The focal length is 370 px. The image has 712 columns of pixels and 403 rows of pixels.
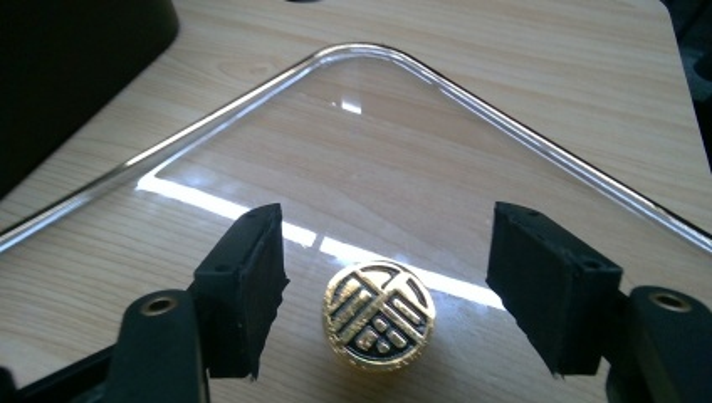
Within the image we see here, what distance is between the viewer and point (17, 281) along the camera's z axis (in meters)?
0.137

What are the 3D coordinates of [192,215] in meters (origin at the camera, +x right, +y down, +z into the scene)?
(-0.069, 0.006, 0.155)

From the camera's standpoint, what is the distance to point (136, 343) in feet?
0.177

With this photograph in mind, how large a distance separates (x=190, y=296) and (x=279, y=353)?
72 mm

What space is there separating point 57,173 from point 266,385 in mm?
135

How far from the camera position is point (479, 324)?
5.30 inches

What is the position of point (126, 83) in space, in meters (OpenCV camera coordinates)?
(-0.123, -0.064, 0.196)

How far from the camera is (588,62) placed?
223 millimetres

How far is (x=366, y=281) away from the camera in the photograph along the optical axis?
0.117m

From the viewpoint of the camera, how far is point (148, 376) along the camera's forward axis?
48mm

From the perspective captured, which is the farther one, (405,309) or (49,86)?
(49,86)

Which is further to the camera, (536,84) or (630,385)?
(536,84)

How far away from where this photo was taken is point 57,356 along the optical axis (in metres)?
0.123

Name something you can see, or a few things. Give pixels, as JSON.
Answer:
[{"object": "clear lid", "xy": [403, 151]}]

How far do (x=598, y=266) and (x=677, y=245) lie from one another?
0.129 metres

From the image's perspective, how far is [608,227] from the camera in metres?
0.160

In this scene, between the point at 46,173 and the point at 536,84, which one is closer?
the point at 46,173

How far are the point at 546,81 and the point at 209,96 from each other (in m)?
0.192
